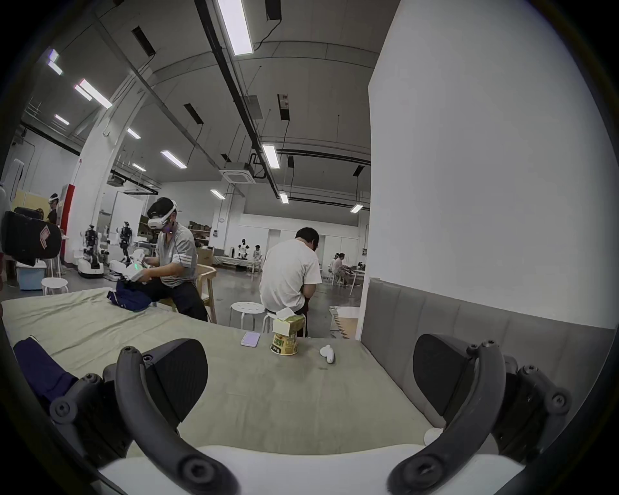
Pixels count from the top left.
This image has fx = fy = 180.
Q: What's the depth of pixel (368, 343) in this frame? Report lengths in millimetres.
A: About 854 mm
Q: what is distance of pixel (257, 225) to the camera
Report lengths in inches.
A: About 349.3 in
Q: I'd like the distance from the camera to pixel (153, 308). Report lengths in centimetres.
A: About 85.4 cm
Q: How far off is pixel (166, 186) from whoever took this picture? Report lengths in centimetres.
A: About 850.5 cm
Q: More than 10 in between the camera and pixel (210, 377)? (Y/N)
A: Y
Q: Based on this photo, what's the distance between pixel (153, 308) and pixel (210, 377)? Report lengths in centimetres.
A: About 76.7 cm
